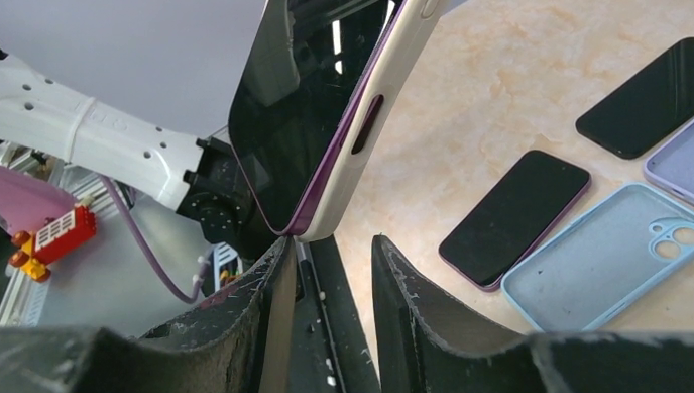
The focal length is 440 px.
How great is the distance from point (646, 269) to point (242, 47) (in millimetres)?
608

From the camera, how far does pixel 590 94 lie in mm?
454

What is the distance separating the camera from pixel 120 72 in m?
0.664

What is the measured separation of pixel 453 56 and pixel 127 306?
22.43 inches

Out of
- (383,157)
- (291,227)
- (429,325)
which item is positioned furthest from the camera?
(383,157)

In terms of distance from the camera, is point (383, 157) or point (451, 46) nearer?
point (383, 157)

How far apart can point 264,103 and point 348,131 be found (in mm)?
50

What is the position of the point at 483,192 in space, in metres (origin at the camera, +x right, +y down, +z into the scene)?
(0.140, -0.004, 0.448)

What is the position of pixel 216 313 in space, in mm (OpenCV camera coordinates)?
(-25, 22, 84)

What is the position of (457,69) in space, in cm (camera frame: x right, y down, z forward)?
(14.7, -17.0, 57.7)

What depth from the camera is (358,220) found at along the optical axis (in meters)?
0.506

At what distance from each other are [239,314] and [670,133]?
0.443 meters

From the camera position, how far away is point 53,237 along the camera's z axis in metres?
0.734

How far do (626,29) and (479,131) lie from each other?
0.656ft

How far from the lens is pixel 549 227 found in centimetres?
38.5

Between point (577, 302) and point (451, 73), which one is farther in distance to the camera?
point (451, 73)

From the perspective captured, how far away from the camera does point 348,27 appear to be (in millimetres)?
118

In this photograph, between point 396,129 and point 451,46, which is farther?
point 451,46

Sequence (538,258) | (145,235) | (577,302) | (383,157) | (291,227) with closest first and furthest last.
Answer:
(291,227) < (577,302) < (538,258) < (383,157) < (145,235)

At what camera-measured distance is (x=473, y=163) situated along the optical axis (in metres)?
0.476

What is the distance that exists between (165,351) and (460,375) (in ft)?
0.098

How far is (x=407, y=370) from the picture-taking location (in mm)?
74

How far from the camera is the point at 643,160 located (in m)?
0.388
